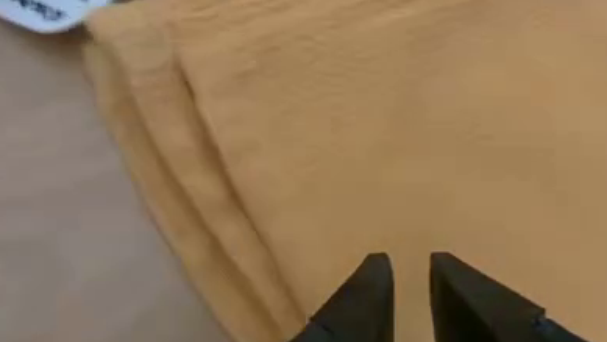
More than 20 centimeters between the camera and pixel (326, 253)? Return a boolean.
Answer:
False
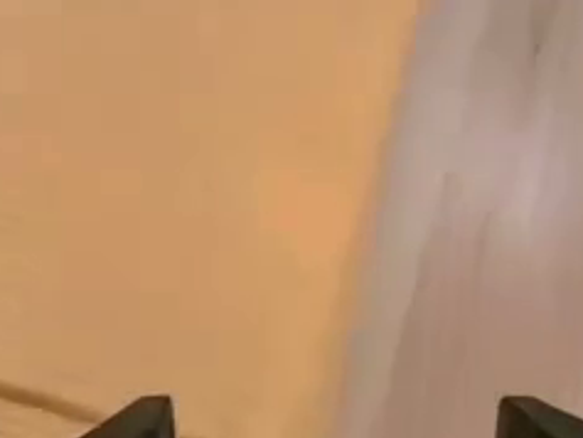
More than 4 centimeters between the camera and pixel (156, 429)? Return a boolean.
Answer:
True
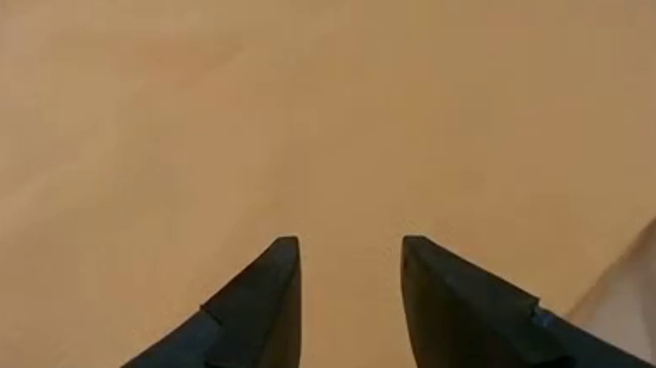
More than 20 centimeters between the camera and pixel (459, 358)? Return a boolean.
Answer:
False
